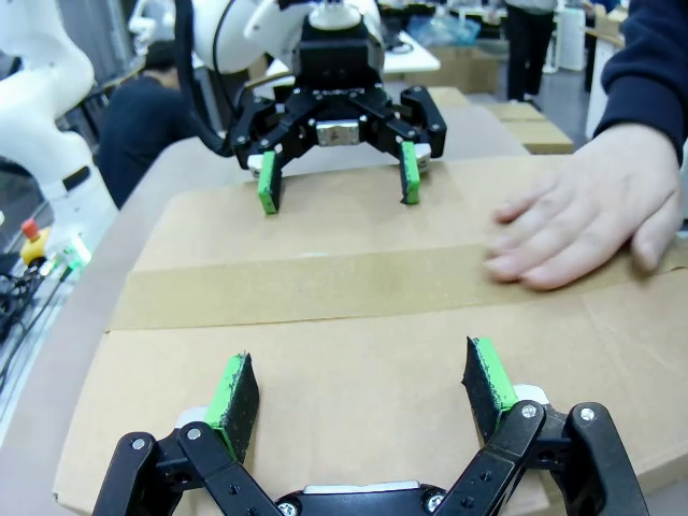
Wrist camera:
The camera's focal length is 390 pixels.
1. I need to know which of the point at (277, 441) and the point at (613, 288) is farther from the camera.
A) the point at (277, 441)
B) the point at (613, 288)
B
2. how far the point at (277, 441) from the point at (532, 192)
A) 26.6 cm
B) 18.8 cm
B
3. What is the range offset of the point at (34, 309) behind the point at (166, 239)?
A) 59.1 cm
B) 107.4 cm
C) 32.5 cm
C
4. what is distance of the point at (427, 197) to the camera
A) 24.5 cm
B) 12.0 cm
C) 50.2 cm
A
5. What is the Euclidean distance between the point at (427, 197) and the point at (34, 309)?
A) 72.0 cm
B) 50.9 cm
A
6. Tell me the distance from the viewpoint to the point at (532, 192).
A) 4.2 cm
B) 12.2 cm
C) 7.2 cm
D) 21.0 cm
D
